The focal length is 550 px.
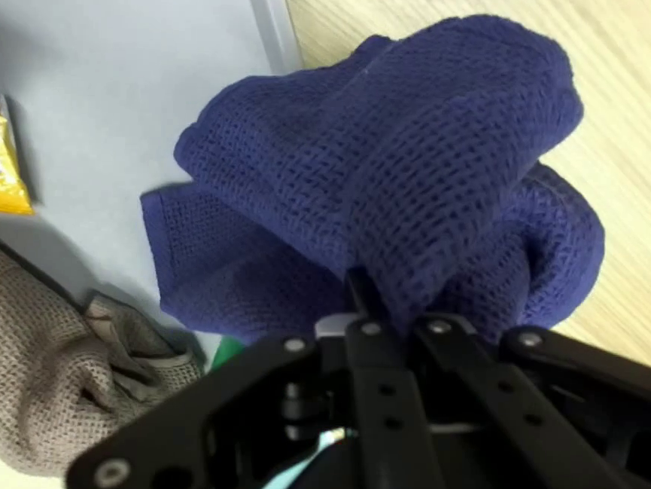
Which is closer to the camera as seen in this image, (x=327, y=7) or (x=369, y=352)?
(x=369, y=352)

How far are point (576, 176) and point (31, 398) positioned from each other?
388 mm

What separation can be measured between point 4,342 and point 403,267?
0.931ft

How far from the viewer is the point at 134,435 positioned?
0.291 ft

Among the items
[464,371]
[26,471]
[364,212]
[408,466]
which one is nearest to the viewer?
[408,466]

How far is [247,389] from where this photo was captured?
10.4cm

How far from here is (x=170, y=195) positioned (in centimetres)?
34.8

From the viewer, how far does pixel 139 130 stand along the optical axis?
344mm

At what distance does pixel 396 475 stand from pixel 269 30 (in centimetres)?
29.0

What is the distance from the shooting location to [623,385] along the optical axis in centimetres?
10.8

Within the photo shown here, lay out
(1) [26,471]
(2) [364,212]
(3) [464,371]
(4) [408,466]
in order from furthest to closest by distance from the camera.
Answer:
(1) [26,471]
(2) [364,212]
(3) [464,371]
(4) [408,466]

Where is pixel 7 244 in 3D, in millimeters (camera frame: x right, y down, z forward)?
(-223, 0, 368)

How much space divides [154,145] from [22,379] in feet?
0.55

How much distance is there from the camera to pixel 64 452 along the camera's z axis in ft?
1.10

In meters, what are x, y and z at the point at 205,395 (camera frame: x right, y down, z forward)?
(-0.022, 0.028, 0.100)

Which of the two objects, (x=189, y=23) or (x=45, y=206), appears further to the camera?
(x=45, y=206)

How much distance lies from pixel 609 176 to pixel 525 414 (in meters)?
0.35

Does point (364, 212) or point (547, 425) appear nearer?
point (547, 425)

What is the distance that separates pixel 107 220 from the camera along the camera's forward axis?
36.7 cm

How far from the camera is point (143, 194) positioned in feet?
1.18

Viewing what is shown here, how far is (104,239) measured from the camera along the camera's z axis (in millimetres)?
372

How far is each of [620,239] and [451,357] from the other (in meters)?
0.35

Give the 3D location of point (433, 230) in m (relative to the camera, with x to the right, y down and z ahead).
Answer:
(0.027, -0.003, 0.141)
